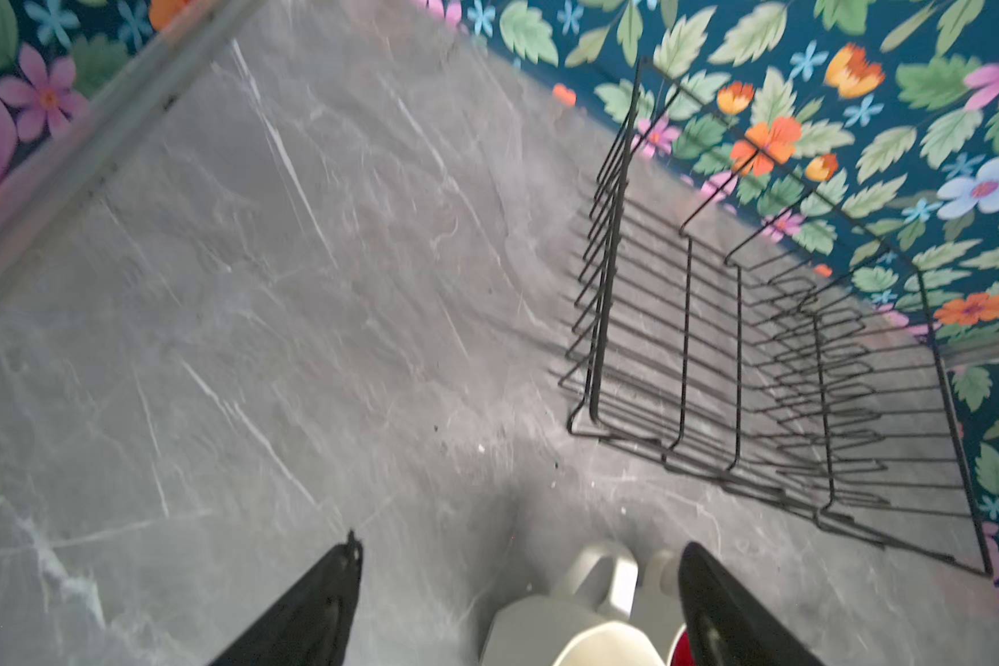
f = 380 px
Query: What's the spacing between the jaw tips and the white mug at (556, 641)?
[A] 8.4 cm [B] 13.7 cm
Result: [B] 13.7 cm
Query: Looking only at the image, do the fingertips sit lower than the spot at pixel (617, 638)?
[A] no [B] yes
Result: [A] no
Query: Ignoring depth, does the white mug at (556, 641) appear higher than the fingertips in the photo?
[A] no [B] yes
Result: [A] no
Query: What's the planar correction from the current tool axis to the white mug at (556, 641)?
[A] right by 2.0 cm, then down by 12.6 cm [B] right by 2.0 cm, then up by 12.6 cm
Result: [A] right by 2.0 cm, then down by 12.6 cm
